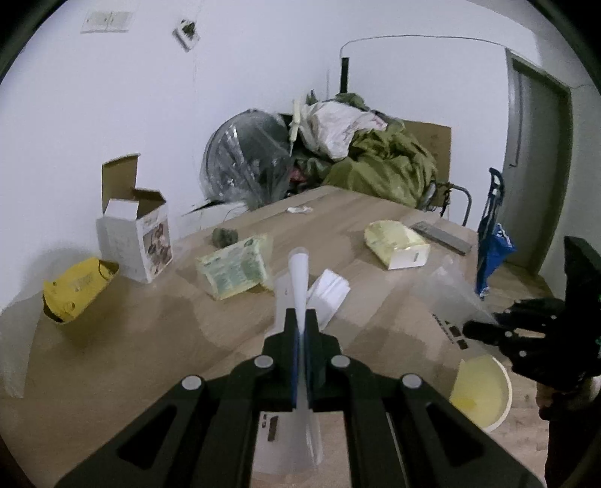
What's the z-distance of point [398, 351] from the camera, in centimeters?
25.6 cm
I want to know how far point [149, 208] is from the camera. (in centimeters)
34.2 cm
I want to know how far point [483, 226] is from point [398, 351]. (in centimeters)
130.8 cm
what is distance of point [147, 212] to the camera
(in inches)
12.7 in
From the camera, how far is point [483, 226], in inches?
41.3 in
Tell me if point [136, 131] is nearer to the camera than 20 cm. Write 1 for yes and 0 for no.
0
